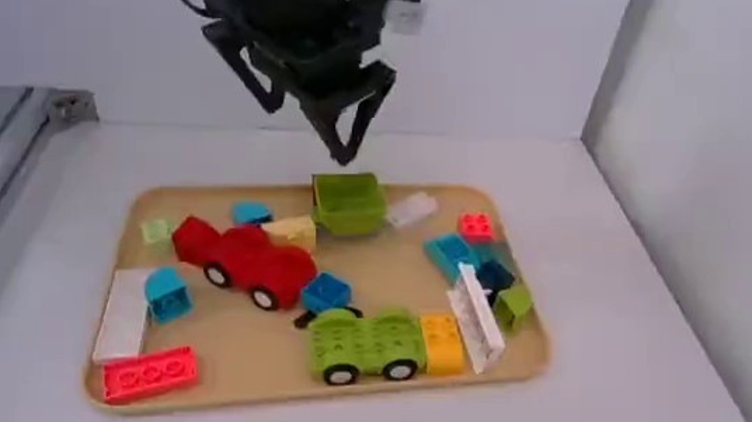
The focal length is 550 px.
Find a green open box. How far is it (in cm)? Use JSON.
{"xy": [348, 203], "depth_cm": 55.5}
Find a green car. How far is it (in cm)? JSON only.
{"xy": [366, 348], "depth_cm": 45.2}
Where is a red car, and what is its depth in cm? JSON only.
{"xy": [258, 267], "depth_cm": 48.3}
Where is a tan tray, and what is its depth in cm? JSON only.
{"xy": [279, 393], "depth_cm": 43.2}
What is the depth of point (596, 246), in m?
0.636
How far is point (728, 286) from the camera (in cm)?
54.9
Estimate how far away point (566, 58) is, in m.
0.703
